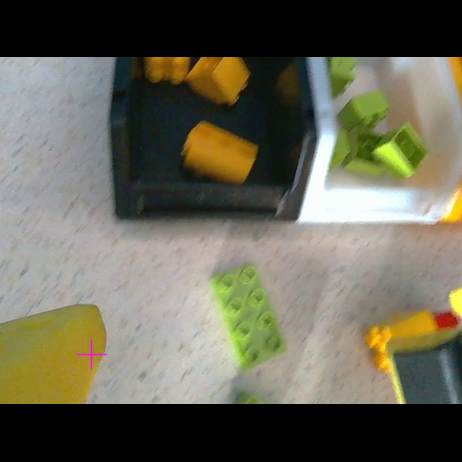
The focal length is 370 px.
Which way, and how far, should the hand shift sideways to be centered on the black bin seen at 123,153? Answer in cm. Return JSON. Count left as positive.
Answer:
{"left_cm": 9.0}
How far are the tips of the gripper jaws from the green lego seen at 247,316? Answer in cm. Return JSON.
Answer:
{"answer_cm": 16.0}
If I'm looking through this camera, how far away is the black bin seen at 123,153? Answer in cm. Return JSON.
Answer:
{"answer_cm": 20.4}
